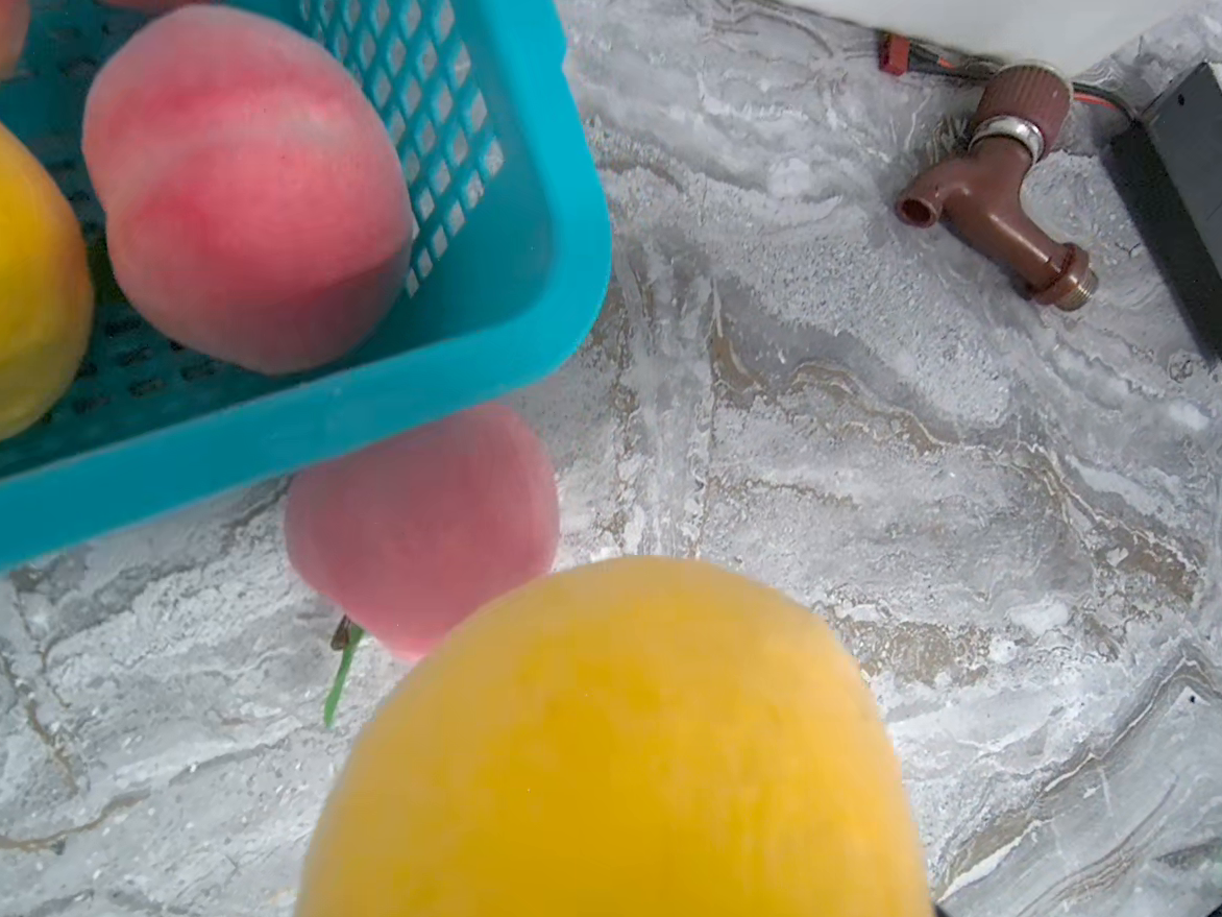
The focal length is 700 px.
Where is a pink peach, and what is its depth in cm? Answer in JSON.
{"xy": [243, 165], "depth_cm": 15.8}
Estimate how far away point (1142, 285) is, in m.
0.378
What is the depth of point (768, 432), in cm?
29.1
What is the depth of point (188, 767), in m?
0.215
